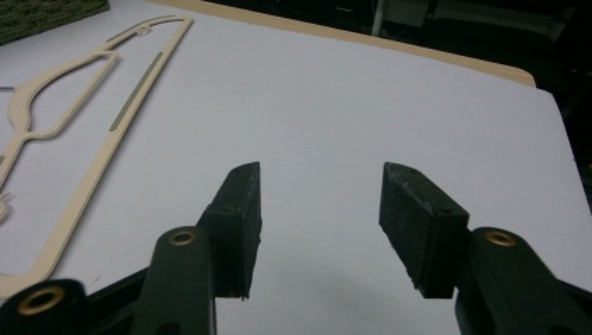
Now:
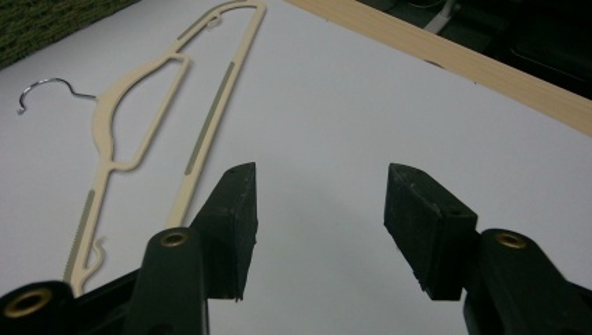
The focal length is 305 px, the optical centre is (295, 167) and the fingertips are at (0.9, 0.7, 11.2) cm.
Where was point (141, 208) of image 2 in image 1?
[59, 166]
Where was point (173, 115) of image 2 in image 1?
[99, 94]
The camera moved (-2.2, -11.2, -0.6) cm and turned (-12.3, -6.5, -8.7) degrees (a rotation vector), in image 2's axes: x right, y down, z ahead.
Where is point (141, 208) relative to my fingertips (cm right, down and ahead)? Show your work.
Same point in image 1: (59, 166)
Lens distortion: small
With the camera's turn undone = (59, 166) rotated by (12.3, 6.5, 8.7) degrees = (111, 70)
Disparity in y = 70 - 208 = -138 px
Pixels from centre = 70 - 167 = -97 px
Depth = (focal length * move down - pixels from centre * move ahead) / disparity = (305 * (-11.2) - (-97) * (-0.6)) / (-138) = (-3416 - 58.2) / (-138) = -3474.2 / (-138) = 25.2 cm
Right of the camera = (x - centre x) * depth / focal length = (141 - 295) * 25.2 / 305 = -12.7 cm
Down from the camera = (y - centre y) * depth / focal length = (208 - 167) * 25.2 / 305 = 3.4 cm
From the fingertips = (right, down, depth) - fingertips = (-12.7, 3.4, 25.2) - (0.9, 0.7, 11.2) = (-13.6, 2.7, 14.0) cm
Would closing now pinch that exact spot? no
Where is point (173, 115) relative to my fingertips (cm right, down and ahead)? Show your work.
Same point in image 1: (99, 94)
Lens distortion: small
With the camera's turn undone = (99, 94) rotated by (12.3, 6.5, 8.7) degrees = (149, -1)
Disparity in y = -1 - 115 = -116 px
Pixels from centre = -1 - 167 = -168 px
Depth = (focal length * move down - pixels from centre * move ahead) / disparity = (305 * (-11.2) - (-168) * (-0.6)) / (-116) = (-3416 - 100.8) / (-116) = -3516.8 / (-116) = 30.3 cm
Right of the camera = (x - centre x) * depth / focal length = (173 - 295) * 30.3 / 305 = -12.1 cm
Down from the camera = (y - centre y) * depth / focal length = (115 - 167) * 30.3 / 305 = -5.2 cm
From the fingertips = (right, down, depth) - fingertips = (-12.1, -5.2, 30.3) - (0.9, 0.7, 11.2) = (-13.0, -5.9, 19.1) cm
Would closing now pinch that exact spot? no
